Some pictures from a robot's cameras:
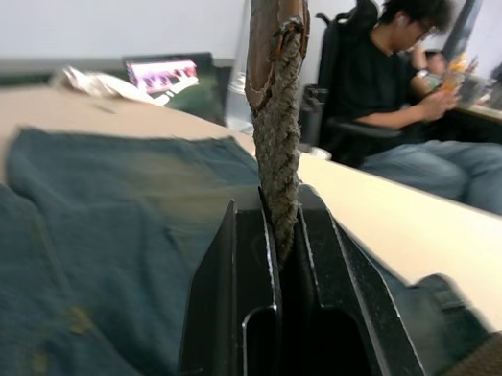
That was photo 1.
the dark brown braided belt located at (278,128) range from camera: 0.072 metres
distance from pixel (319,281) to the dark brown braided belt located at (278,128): 0.029 metres
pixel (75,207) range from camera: 0.299 metres
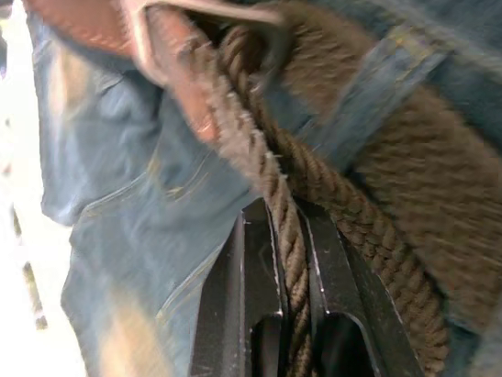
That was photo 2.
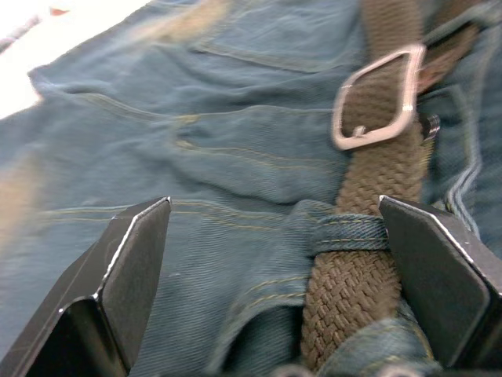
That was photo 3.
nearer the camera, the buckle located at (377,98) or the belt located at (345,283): the belt
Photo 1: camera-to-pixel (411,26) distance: 1.296 metres
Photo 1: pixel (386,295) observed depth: 0.064 metres
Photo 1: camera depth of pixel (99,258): 0.258 metres
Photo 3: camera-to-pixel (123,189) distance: 0.203 metres
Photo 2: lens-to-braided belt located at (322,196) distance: 0.097 metres
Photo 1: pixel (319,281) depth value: 0.062 metres
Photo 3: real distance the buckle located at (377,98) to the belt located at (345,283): 0.090 metres
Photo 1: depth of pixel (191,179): 0.409 metres
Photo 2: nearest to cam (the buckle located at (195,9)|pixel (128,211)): the buckle located at (195,9)
